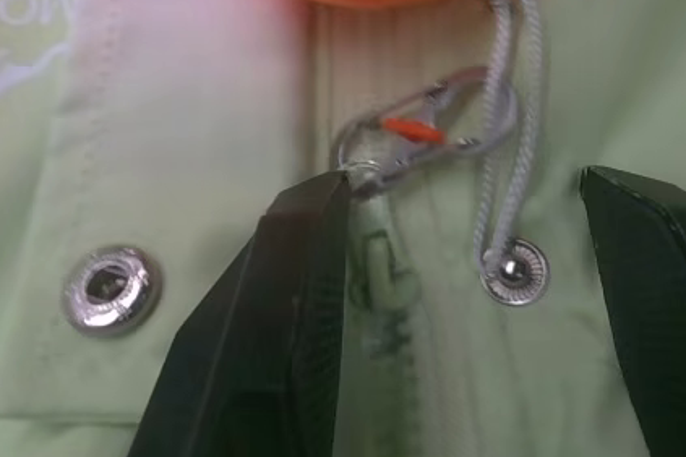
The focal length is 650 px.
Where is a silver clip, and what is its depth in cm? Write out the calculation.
Position in the image: (420, 130)
Endpoints: (410, 94), (439, 159)
Apparent size = sqrt((439 - 410)^2 + (159 - 94)^2) = 71 px
Real size: about 1.2 cm
Depth = focal length * real size / apparent size = 650 * 1.2 / 71 = 11.0 cm
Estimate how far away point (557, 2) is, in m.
0.105
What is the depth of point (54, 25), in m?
0.112
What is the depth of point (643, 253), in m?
0.081
